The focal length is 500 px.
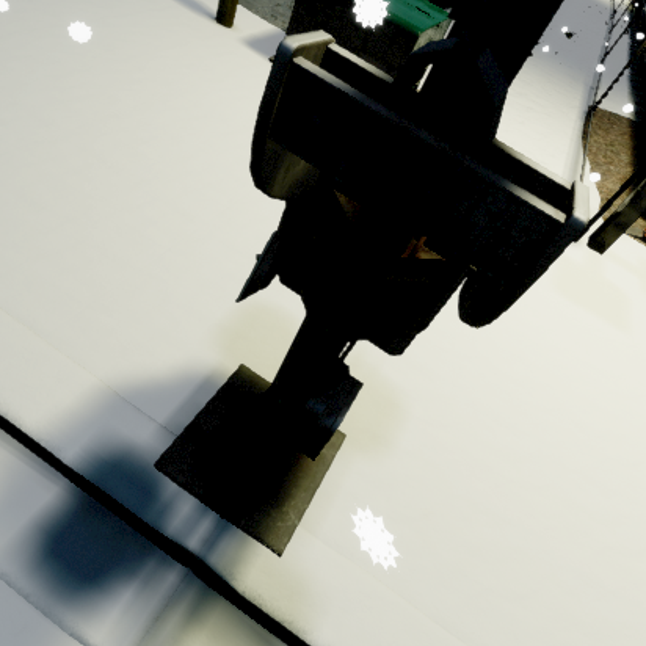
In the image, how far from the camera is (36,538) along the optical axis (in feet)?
7.37

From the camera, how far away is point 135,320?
2803 millimetres

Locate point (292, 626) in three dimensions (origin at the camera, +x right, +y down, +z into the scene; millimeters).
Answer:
(-120, 1215, 2191)

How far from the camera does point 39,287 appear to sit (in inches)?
107

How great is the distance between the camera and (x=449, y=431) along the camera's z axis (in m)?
3.06

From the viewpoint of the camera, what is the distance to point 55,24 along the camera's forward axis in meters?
4.35

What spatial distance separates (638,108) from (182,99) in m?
9.79

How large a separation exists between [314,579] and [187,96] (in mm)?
3941

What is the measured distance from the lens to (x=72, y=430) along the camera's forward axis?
91.4 inches

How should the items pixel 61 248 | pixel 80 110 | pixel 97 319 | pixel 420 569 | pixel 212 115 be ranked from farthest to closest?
pixel 212 115 > pixel 80 110 > pixel 61 248 > pixel 97 319 > pixel 420 569

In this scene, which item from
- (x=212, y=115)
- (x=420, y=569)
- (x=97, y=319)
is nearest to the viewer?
(x=420, y=569)

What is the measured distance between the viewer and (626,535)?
9.98 feet

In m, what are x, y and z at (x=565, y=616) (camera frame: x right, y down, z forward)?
(1.20, 1.43, 2.62)

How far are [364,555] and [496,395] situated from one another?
1454 mm

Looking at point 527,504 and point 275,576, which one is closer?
point 275,576

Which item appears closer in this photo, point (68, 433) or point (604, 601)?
point (68, 433)

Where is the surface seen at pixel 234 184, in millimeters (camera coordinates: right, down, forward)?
(-687, -1095, 3830)

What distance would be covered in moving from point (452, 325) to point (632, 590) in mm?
1808

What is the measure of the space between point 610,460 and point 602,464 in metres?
0.11

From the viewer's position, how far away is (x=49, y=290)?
8.97ft

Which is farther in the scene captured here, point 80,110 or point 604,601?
point 80,110

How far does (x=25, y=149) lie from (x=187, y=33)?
8.85ft

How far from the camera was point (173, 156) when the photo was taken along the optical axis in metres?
3.76
